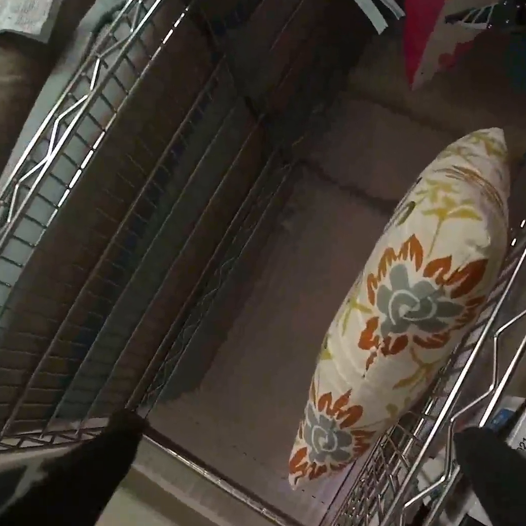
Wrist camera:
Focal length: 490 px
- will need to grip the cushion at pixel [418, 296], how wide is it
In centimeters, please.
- Around 9.2 centimeters
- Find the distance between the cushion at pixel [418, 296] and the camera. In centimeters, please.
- Around 32.9 centimeters
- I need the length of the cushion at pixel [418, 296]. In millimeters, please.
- Around 400 millimeters
